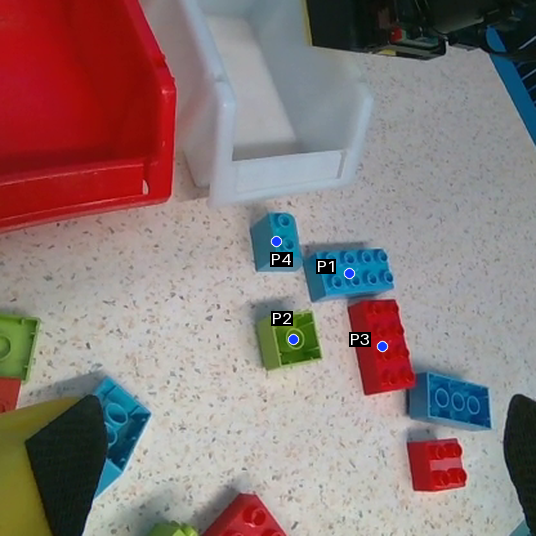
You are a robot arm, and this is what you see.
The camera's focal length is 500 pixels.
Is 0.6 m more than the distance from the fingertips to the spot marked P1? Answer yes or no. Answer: yes
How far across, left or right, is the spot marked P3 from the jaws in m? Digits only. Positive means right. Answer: +0.053
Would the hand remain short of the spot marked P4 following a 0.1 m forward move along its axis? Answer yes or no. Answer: yes
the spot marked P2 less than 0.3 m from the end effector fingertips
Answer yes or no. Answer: yes
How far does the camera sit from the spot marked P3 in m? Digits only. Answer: 0.348
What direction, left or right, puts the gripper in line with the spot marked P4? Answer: left
